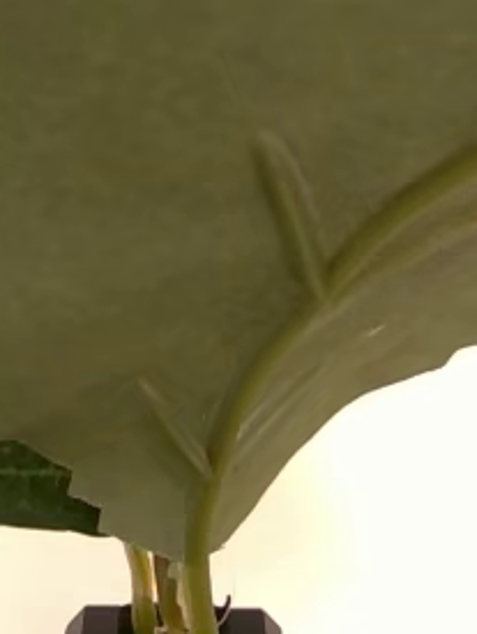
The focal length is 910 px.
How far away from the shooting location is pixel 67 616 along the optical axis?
312mm

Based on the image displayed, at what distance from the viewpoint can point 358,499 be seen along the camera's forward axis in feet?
1.13

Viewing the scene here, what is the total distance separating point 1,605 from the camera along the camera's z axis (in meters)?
0.30

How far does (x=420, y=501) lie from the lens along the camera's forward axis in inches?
13.83

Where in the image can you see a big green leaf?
(275, 21)

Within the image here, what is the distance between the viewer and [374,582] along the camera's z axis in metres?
0.35

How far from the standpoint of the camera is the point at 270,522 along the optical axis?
0.33m

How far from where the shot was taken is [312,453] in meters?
0.34
